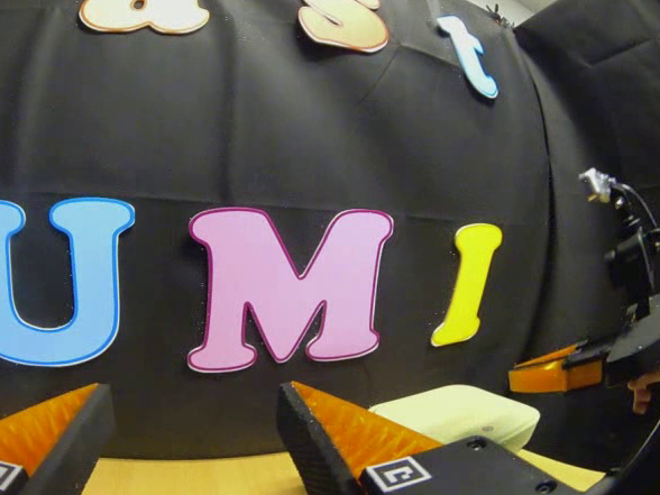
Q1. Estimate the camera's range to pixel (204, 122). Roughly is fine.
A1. 51 cm

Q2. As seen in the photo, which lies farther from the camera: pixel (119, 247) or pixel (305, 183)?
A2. pixel (305, 183)

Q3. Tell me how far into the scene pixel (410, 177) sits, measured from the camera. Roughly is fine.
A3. 68 cm

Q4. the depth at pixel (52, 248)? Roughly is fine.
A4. 41 cm

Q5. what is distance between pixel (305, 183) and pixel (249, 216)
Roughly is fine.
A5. 12 cm

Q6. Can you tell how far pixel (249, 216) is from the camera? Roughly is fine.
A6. 55 cm

